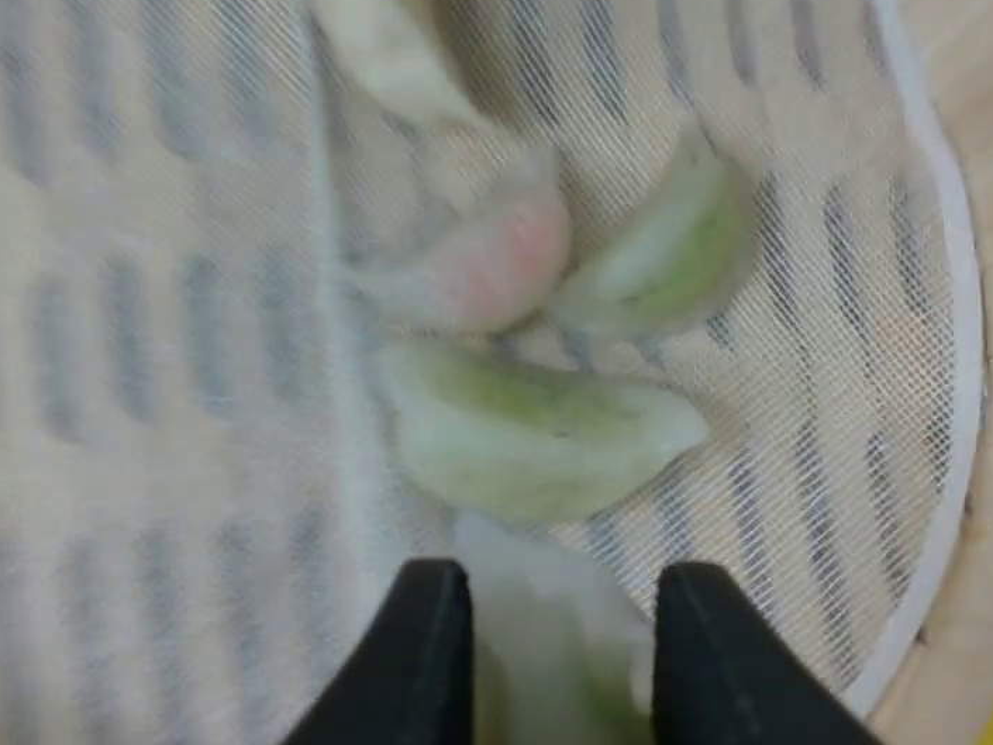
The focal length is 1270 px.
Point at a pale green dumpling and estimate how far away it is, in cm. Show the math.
Location: (531, 441)
Edge pixels: (395, 416), (663, 469)
Apparent size = √((663 - 395)² + (469 - 416)²) = 273 px
Physical size ≈ 5.2 cm
Distance = focal length × physical size / apparent size = 1270 × 5.2 / 273 = 24.2 cm
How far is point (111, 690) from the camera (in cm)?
23.0
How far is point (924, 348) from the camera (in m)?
0.255
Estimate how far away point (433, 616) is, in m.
0.102
